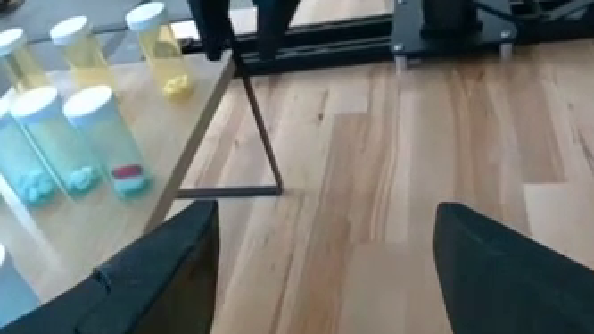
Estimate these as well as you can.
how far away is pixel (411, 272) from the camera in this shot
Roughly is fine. 16 in
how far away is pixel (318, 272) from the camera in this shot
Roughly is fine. 17 in
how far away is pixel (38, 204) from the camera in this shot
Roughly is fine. 13 in
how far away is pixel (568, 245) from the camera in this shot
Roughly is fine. 16 in
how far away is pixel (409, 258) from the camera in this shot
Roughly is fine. 17 in
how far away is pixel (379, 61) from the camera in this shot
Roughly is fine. 25 in
